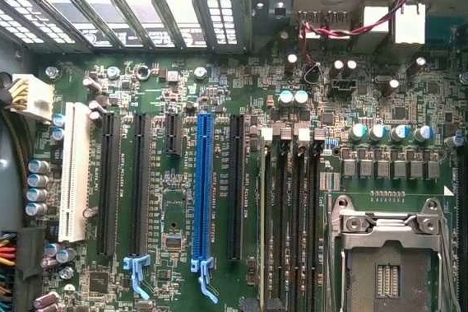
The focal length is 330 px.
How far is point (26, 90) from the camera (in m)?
0.193
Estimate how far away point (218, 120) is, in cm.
21.1
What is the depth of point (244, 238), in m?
0.207
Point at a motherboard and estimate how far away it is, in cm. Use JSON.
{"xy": [210, 192], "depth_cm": 20.6}
